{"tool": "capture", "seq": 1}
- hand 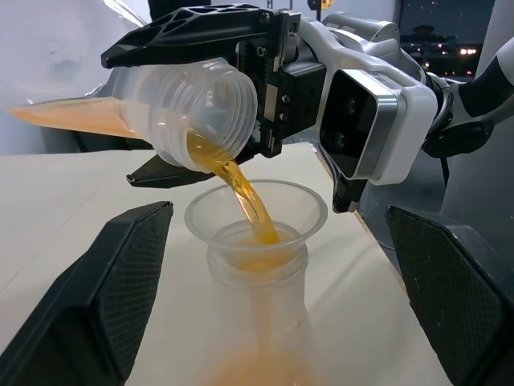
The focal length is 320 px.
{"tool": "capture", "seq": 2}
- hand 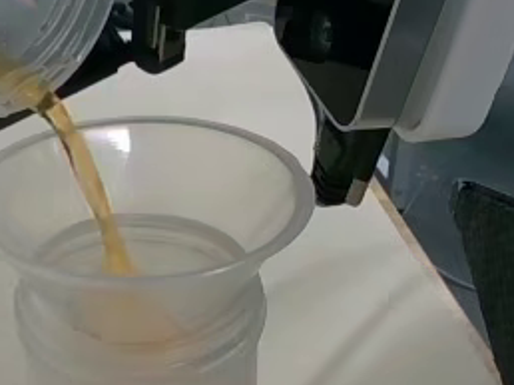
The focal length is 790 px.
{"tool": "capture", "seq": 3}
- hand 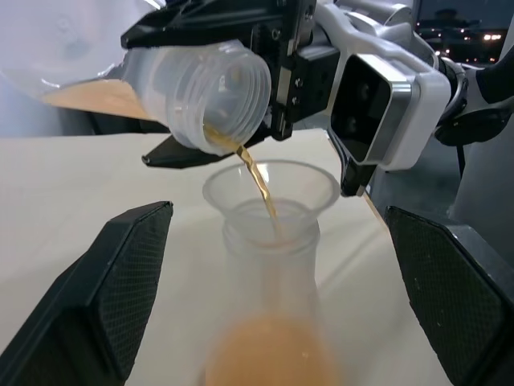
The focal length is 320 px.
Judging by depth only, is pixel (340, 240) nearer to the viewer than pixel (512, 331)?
No.
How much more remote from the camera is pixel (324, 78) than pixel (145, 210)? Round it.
Around 0.05 meters.
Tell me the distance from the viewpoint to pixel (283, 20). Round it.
Around 0.12 meters.
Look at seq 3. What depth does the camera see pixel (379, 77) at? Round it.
Around 0.12 meters.
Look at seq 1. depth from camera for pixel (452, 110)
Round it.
Around 0.28 meters.
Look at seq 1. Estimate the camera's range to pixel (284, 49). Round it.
Around 0.13 meters.
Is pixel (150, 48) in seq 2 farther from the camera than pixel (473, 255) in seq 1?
Yes.
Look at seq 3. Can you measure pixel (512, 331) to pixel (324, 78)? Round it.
Around 0.11 meters.
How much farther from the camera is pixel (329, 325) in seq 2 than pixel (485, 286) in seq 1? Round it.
0.28 meters.
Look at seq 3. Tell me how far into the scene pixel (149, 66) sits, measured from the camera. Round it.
Around 0.12 meters.
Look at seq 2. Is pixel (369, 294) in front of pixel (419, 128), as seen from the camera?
No.
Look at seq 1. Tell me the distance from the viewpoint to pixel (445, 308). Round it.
Around 0.07 meters.
